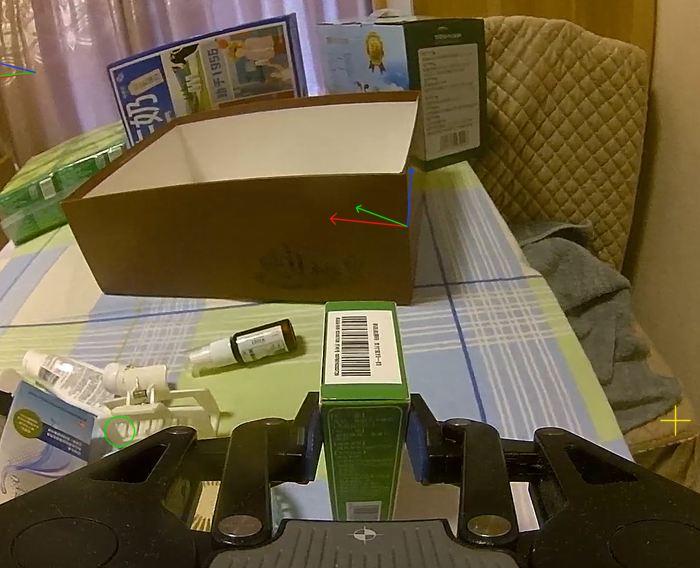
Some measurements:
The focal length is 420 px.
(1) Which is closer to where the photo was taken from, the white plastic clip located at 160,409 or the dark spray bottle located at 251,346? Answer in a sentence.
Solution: I'd say the white plastic clip.
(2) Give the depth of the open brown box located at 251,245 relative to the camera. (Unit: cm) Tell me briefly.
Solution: 34.1 cm from the camera.
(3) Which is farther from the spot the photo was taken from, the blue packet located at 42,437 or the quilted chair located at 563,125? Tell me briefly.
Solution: the quilted chair
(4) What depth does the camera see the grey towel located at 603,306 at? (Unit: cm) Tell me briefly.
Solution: Close to 62.7 cm.
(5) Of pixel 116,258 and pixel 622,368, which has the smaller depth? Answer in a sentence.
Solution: The closer one is pixel 116,258.
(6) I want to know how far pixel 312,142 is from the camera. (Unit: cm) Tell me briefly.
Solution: Close to 53.0 cm.
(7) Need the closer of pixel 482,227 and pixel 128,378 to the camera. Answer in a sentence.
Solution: The nearer one is pixel 128,378.
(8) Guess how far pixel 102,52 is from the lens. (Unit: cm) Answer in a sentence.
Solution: It's 126.9 cm away.
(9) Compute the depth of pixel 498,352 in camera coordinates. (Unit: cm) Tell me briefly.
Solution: Around 29.8 cm.
